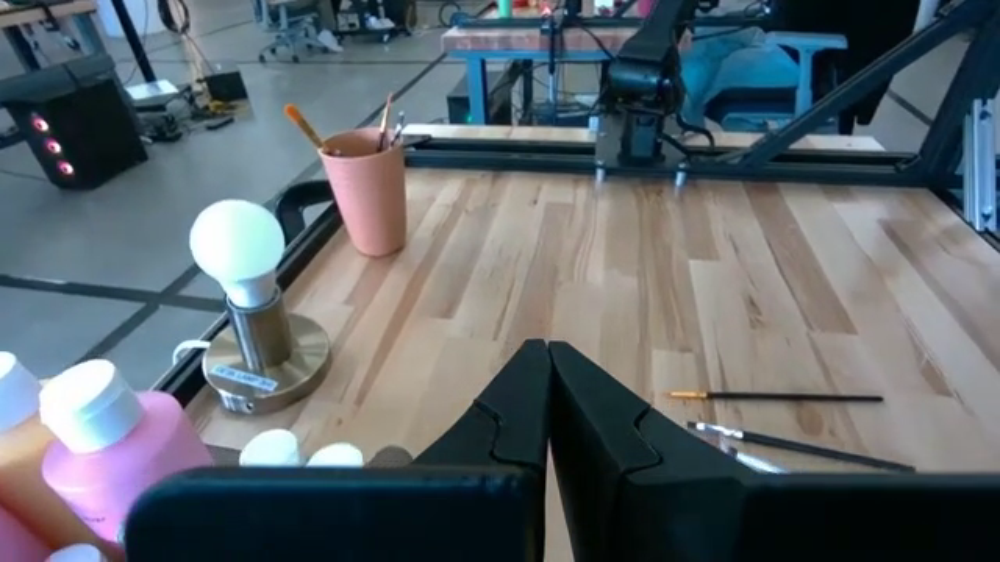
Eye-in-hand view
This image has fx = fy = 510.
How broad is the cup at [366, 172] in inches? Roughly is fine. Leave out the unit.
3
What would the cup at [366, 172] measure tip to tip in inches? Roughly is fine. Leave out the unit.
5
Between the cup at [366, 172] and the pink bottle at [127, 444], what's the distance in inches? Roughly is fine. Leave out the unit.
14
Tell which is farther away: the pink bottle at [127, 444] or the cup at [366, 172].
cup
